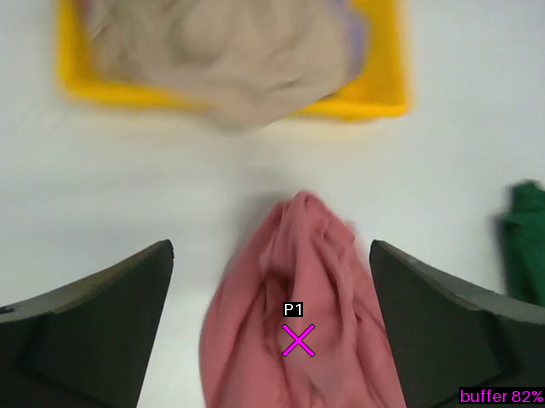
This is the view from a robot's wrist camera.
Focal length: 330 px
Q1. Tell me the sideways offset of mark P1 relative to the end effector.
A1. Approximately 2.9 cm right.

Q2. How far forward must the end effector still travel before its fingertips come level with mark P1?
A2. Around 1.2 cm to go.

